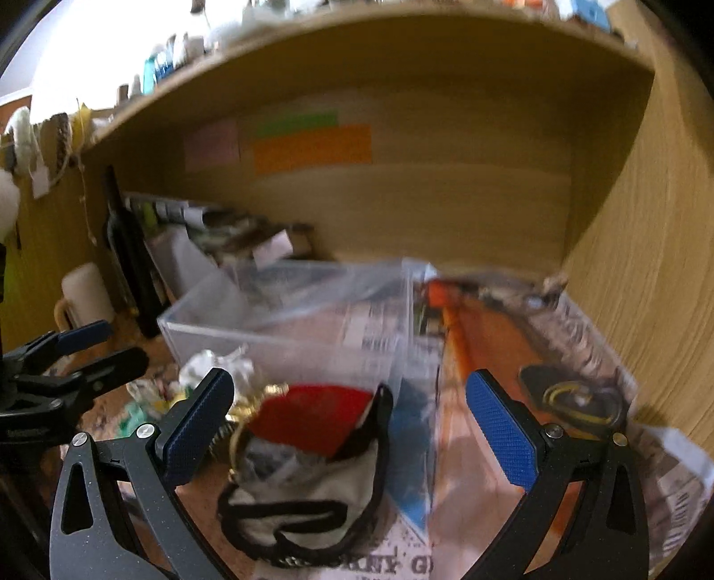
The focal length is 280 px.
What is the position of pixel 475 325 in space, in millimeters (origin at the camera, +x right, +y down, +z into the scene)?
(165, 40, 337)

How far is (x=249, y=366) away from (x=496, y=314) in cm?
32.6

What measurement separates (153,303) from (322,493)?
0.376 meters

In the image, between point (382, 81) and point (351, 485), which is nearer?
point (351, 485)

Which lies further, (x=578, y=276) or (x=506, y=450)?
(x=578, y=276)

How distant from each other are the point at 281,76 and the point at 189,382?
35.2cm

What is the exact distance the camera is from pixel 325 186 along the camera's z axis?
41.6 cm

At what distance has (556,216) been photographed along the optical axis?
32.6 cm

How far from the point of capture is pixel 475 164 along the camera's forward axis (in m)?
0.336

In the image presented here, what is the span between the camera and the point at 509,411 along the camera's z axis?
2.89 inches

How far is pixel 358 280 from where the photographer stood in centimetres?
39.2

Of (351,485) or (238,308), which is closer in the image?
(351,485)

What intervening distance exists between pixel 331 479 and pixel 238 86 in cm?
41.8

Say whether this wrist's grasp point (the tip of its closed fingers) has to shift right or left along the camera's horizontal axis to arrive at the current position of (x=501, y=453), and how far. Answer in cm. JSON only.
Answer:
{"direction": "right", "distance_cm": 5.0}

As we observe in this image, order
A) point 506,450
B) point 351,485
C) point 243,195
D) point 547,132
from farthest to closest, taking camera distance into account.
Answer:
1. point 243,195
2. point 547,132
3. point 351,485
4. point 506,450

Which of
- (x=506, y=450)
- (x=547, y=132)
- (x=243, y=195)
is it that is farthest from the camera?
(x=243, y=195)

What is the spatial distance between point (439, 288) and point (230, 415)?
1.196ft

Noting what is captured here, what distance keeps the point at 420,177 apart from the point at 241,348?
32.9 cm

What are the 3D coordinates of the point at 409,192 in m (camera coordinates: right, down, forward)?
(0.088, -0.154, 0.386)

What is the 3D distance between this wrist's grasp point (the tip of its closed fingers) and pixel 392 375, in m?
0.102

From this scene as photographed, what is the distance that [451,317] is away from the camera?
14.12 inches

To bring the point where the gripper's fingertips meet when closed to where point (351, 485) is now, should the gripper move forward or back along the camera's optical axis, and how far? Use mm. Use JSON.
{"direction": "forward", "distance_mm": 24}

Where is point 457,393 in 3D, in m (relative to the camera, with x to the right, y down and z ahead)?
(0.105, 0.097, 0.245)

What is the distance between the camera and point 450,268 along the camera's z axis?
425 millimetres

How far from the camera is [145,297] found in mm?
340

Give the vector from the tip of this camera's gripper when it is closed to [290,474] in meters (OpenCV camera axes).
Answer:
(-0.039, 0.078, 0.017)

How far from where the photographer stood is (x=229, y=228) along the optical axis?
15.48 inches
